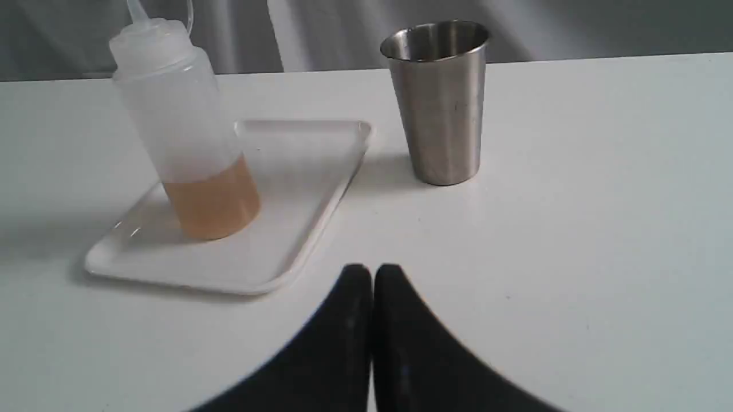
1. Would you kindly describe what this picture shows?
A clear squeeze bottle partly filled with orange-brown liquid stands on a white tray beside a metal cup, with dark gripper fingers in the foreground.
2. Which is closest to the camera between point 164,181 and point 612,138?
Point 164,181.
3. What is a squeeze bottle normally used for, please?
Dispensing sauces or other liquids
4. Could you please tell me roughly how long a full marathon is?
About 42.2 kilometres
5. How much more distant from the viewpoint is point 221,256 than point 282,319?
6.6 centimeters.
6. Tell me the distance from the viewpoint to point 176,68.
37.3 centimeters.
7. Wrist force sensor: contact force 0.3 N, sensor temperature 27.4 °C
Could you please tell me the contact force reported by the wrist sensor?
The wrist sensor reports a contact force of 0.3 N.
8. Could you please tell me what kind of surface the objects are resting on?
A plain white tabletop
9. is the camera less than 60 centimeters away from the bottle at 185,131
Yes.
